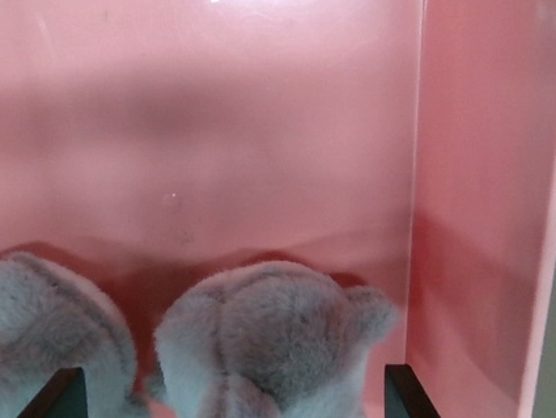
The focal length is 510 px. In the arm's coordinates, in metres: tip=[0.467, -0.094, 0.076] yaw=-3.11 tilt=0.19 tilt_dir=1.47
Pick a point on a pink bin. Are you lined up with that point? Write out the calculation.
Pink bin: pixel (156, 83)
Going straight down, the gripper lands at: (239, 337)
Offset right in the image ≈ -0.037 m
Offset up in the image ≈ 0.085 m
Image right, in the arm's axes = (cos(yaw), sin(yaw)) = (cos(-3.11), sin(-3.11)) = (-1.000, -0.032)
Image up, in the arm's axes = (-sin(yaw), cos(yaw)) = (0.032, -1.000)
Move = offset right × image right + offset up × image up = -0.037 × (-1.000, -0.032) + 0.085 × (0.032, -1.000) = (0.040, -0.084) m
Goal = tip + move = (0.467, -0.094) + (0.040, -0.084) = (0.507, -0.178) m
Distance to move = √(0.040² + (-0.084)²) = 0.093 m
Lined up (within 0.02 m)? 0.093 ≥ 0.02, so no
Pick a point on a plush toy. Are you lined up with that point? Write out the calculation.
Plush toy: pixel (17, 319)
Going straight down, the gripper lands at: (239, 337)
Offset right in the image ≈ -0.086 m
Offset up in the image ≈ 0.003 m
Image right, in the arm's axes = (cos(yaw), sin(yaw)) = (cos(-3.11), sin(-3.11)) = (-1.000, -0.032)
Image up, in the arm's axes = (-sin(yaw), cos(yaw)) = (0.032, -1.000)
Move = offset right × image right + offset up × image up = -0.086 × (-1.000, -0.032) + 0.003 × (0.032, -1.000) = (0.086, 0.000) m
Goal = tip + move = (0.467, -0.094) + (0.086, 0.000) = (0.553, -0.094) m
Distance to move = √(0.086² + 0.000²) = 0.086 m
Lined up (within 0.02 m)? 0.086 ≥ 0.02, so no
